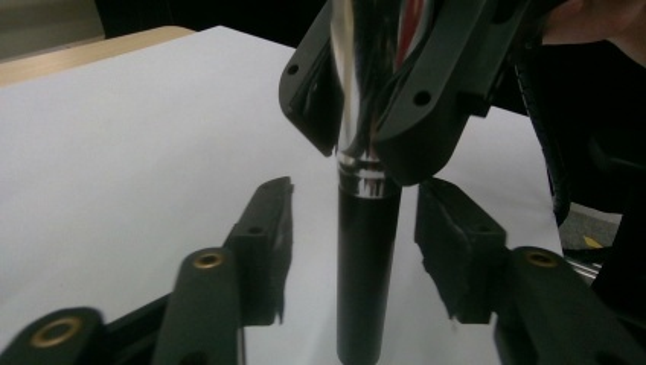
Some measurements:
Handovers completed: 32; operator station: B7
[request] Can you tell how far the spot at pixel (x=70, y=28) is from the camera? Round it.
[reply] 54 inches
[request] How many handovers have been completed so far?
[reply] 32 handovers
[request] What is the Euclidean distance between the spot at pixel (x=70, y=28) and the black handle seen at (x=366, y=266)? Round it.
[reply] 70 inches
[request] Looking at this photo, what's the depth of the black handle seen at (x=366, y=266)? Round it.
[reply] 4 inches
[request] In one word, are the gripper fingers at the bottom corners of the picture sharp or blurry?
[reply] Blurry
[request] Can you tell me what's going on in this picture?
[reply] A shiny metal rod with a black lower end is held upright by a dark gripper over a white surface, with another pair of dark gripper fingers open around its black part.
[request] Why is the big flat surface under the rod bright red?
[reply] It isn't red; the surface is white.
